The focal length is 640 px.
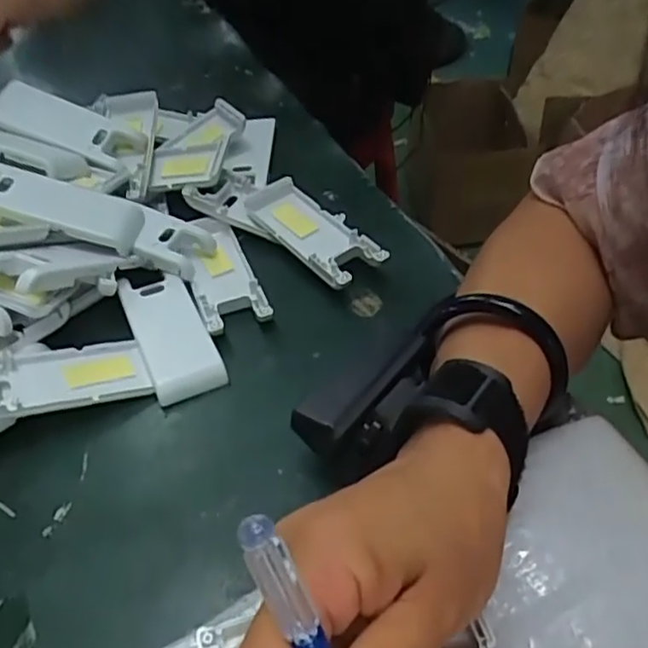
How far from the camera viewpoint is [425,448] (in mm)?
246

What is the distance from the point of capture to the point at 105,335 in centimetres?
36.6

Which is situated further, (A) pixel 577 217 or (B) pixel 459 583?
(A) pixel 577 217

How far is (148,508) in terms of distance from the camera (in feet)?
1.01

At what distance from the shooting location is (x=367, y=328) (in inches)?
14.89

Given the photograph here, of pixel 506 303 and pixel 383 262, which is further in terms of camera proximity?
pixel 383 262

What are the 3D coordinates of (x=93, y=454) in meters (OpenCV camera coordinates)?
(-0.117, 0.066, 0.326)

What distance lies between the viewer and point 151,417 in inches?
13.41

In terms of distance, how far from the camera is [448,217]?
1434 mm

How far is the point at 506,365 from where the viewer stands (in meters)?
0.30

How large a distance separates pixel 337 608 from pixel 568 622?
12.1cm

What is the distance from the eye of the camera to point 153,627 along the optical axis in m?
0.26

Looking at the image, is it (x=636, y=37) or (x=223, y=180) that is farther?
(x=636, y=37)

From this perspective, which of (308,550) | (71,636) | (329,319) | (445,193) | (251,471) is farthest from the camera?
(445,193)

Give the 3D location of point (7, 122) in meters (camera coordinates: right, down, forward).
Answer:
(-0.215, -0.137, 0.438)

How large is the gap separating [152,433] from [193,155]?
0.22 metres

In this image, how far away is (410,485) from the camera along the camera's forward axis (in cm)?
22.2

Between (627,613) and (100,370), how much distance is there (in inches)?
10.80

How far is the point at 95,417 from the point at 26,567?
3.10 inches

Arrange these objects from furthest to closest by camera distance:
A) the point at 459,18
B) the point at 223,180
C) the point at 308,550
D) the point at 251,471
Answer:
1. the point at 459,18
2. the point at 223,180
3. the point at 251,471
4. the point at 308,550

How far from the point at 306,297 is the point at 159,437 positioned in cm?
12.1

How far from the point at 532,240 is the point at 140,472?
23.0cm

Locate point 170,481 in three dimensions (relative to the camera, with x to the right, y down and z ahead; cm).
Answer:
(-7.6, 7.8, 31.9)
